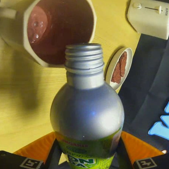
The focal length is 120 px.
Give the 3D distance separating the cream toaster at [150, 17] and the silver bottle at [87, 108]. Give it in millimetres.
Estimated: 494 mm.
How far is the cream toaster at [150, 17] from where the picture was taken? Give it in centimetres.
36.1 cm from the camera.
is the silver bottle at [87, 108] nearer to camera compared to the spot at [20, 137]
yes
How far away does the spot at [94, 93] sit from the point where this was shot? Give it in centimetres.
8.6 cm or so.
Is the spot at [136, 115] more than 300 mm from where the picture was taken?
yes
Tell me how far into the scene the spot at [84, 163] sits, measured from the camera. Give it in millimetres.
Roughly 104 mm.
